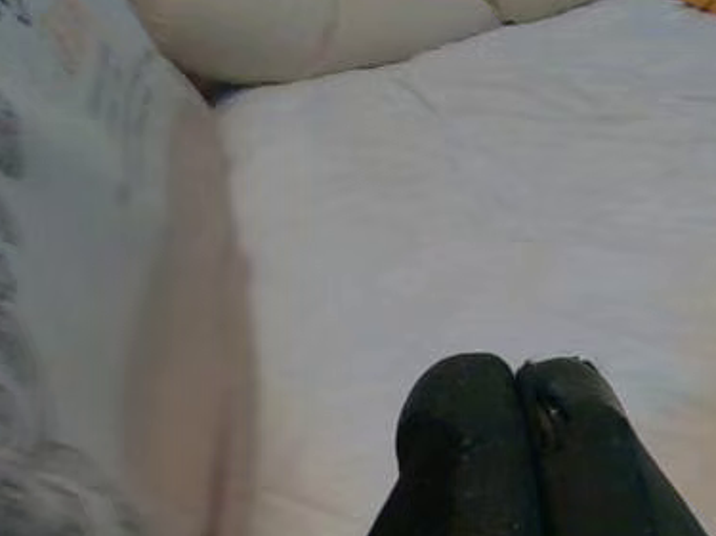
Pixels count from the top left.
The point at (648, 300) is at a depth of 526 millimetres.
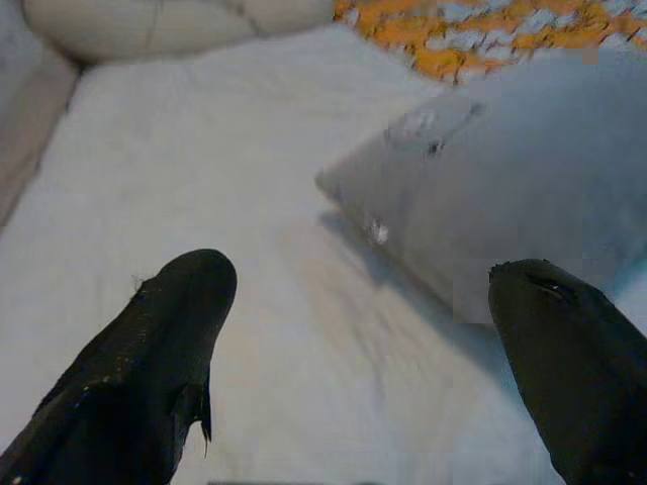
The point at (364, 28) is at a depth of 1050 millimetres.
